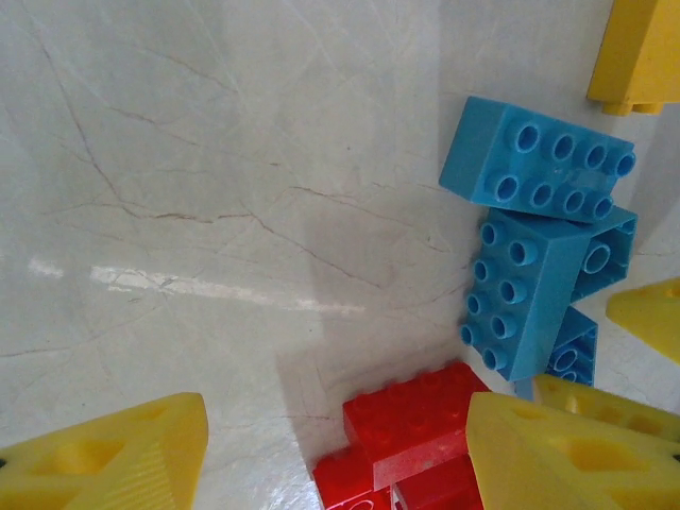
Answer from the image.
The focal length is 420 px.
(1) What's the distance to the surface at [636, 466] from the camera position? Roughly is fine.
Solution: 6 cm
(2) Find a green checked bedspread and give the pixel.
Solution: No green checked bedspread in view, so I can't say.
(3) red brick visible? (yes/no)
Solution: Yes
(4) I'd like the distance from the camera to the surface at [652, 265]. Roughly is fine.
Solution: 22 cm
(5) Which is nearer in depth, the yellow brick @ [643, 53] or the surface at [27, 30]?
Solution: The surface at [27, 30]
